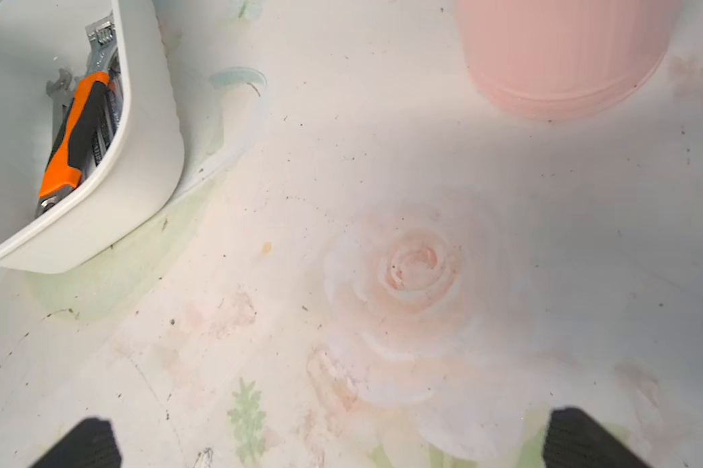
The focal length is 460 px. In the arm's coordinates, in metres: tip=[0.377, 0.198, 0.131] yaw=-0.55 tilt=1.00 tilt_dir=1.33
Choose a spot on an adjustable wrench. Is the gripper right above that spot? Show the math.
Adjustable wrench: at (78, 123)
Where the gripper would land: (446, 422)
Error right in the picture ≈ -0.241 m
Error up in the picture ≈ 0.182 m
Picture right, in the arm's axes = (cos(yaw), sin(yaw)) = (cos(-0.55), sin(-0.55)) = (0.853, -0.523)
Picture up, in the arm's axes = (-sin(yaw), cos(yaw)) = (0.523, 0.853)
Move = error right × picture right + error up × picture up = -0.241 × (0.853, -0.523) + 0.182 × (0.523, 0.853) = (-0.110, 0.281) m
Goal = tip + move = (0.377, 0.198) + (-0.110, 0.281) = (0.267, 0.479) m
Distance to move = √((-0.110)² + 0.281²) = 0.302 m
Lined up (within 0.02 m)? 0.302 ≥ 0.02, so no
